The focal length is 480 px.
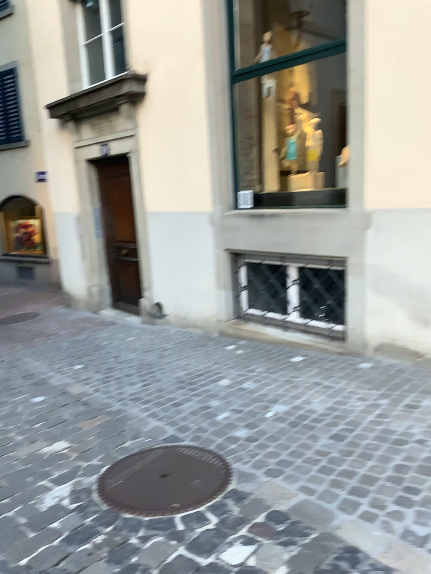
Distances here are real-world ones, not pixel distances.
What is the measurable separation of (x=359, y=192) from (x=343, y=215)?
25 centimetres

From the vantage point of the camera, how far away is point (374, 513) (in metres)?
2.14

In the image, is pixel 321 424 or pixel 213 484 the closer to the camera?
pixel 213 484

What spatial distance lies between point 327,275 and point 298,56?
78.3 inches

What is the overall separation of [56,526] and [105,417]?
4.23 feet

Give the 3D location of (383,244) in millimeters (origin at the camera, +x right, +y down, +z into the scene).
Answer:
(1342, -288, 3791)

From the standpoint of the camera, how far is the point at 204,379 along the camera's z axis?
412 cm

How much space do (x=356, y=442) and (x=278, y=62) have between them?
134 inches

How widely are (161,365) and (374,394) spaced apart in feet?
6.75

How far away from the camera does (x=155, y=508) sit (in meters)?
2.32

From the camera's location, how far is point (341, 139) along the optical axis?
13.1ft

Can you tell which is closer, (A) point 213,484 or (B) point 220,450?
(A) point 213,484

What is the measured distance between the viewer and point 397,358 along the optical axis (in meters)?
3.90

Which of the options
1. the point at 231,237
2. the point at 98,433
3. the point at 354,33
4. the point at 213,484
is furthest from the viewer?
the point at 231,237

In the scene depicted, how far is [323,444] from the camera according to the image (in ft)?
9.13

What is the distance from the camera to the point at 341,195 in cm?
407

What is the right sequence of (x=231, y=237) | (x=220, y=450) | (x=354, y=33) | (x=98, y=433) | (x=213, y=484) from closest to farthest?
1. (x=213, y=484)
2. (x=220, y=450)
3. (x=98, y=433)
4. (x=354, y=33)
5. (x=231, y=237)

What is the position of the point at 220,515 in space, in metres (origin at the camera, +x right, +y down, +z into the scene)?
(0.03, 1.10, 2.23)

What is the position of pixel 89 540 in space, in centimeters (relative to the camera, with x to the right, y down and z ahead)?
(-55, 114, 211)

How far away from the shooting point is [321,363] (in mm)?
4160

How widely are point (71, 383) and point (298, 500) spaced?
264 cm

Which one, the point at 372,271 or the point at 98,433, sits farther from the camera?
the point at 372,271

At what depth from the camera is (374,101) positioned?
3635 mm
